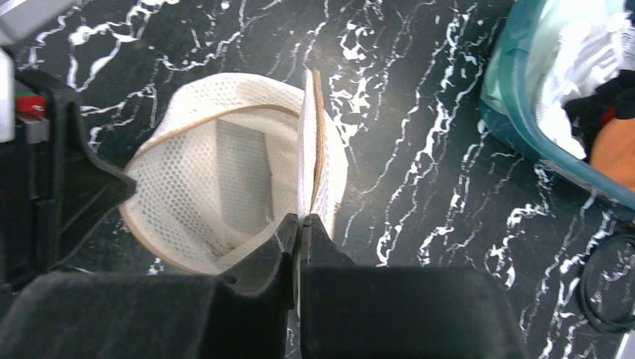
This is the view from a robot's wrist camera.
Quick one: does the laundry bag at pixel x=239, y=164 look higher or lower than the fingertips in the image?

higher

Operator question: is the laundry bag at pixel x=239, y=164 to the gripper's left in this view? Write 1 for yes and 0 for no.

1

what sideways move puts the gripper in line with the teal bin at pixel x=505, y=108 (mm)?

right: 192 mm

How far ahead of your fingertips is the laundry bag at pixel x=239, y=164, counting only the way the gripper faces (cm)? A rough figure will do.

about 13 cm

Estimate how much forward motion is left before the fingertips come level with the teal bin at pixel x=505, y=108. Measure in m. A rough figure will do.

about 0.17 m

